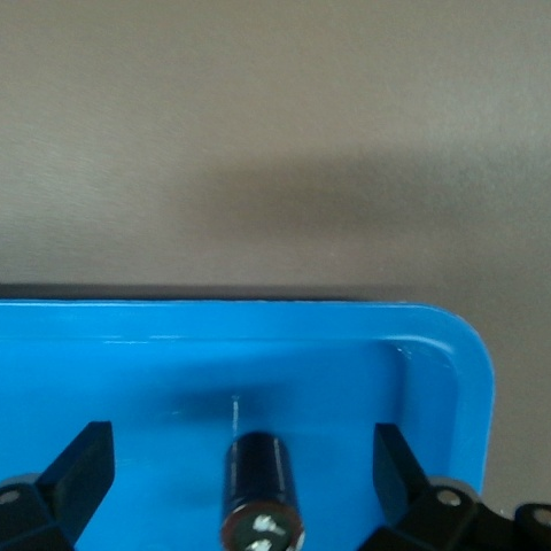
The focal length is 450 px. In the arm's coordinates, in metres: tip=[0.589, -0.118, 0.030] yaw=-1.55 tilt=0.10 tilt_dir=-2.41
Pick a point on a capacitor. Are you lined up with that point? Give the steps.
Capacitor: pixel (262, 488)
Where the gripper would land: (242, 411)
Gap right in the image ≈ 0.007 m
Gap up in the image ≈ -0.010 m
Image right, in the arm's axes = (cos(yaw), sin(yaw)) = (cos(-1.55), sin(-1.55)) = (0.021, -1.000)
Image up, in the arm's axes = (-sin(yaw), cos(yaw)) = (1.000, 0.021)
Move = gap right × image right + gap up × image up = 0.007 × (0.021, -1.000) + (-0.010) × (1.000, 0.021) = (-0.010, -0.007) m
Target = tip + move = (0.589, -0.118) + (-0.010, -0.007) = (0.579, -0.125) m
Length of the move = √((-0.010)² + (-0.007)²) = 0.012 m
Lined up (within 0.02 m)? 0.012 < 0.02, so yes
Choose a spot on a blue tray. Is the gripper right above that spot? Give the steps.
Blue tray: pixel (38, 379)
Where the gripper would land: (242, 411)
Gap right in the image ≈ -0.085 m
Gap up in the image ≈ 0.019 m
Image right, in the arm's axes = (cos(yaw), sin(yaw)) = (cos(-1.55), sin(-1.55)) = (0.021, -1.000)
Image up, in the arm's axes = (-sin(yaw), cos(yaw)) = (1.000, 0.021)
Move = gap right × image right + gap up × image up = -0.085 × (0.021, -1.000) + 0.019 × (1.000, 0.021) = (0.017, 0.085) m
Target = tip + move = (0.589, -0.118) + (0.017, 0.085) = (0.606, -0.033) m
Length of the move = √(0.017² + 0.085²) = 0.087 m
Lined up (within 0.02 m)? 0.087 ≥ 0.02, so no
